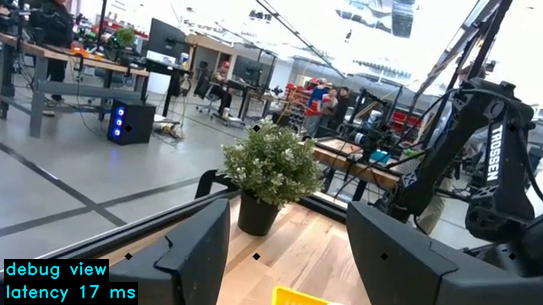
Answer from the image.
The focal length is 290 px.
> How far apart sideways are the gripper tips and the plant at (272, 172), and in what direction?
0.002m left.
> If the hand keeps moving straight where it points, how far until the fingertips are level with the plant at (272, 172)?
About 0.370m.
